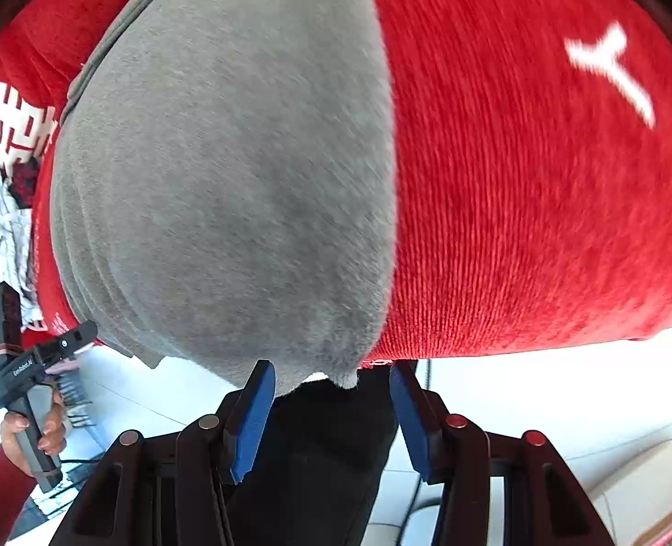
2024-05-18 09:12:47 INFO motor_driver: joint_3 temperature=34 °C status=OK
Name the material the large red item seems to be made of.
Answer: Soft ribbed or knitted fabric
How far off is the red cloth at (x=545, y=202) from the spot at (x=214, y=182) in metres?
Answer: Around 0.111 metres.
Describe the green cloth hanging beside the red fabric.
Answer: The cloth beside the red fabric is gray, not green.
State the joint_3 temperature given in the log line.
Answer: 34 °C
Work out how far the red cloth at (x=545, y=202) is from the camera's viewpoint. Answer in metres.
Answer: Around 0.069 metres.
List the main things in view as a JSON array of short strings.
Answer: ["gray cloth", "red fabric with white markings", "black gripper jaws with blue pads", "hand holding a black and gray device", "black fabric", "white tiled floor", "dark cable"]
